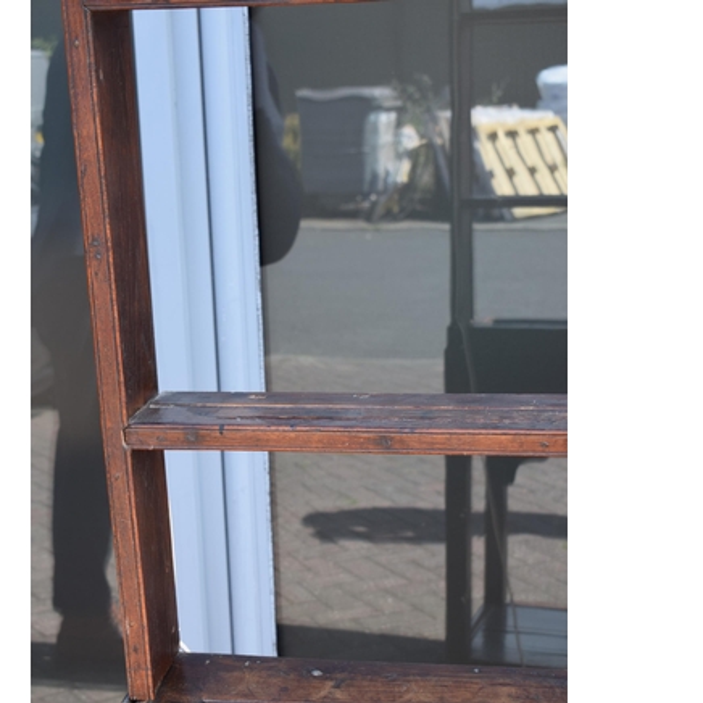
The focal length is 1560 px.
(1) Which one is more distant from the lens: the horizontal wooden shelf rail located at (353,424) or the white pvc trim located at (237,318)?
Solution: The white pvc trim lies farther out.
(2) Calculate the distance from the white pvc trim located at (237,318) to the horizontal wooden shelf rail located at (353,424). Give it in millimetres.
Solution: That's roughly 502 mm.
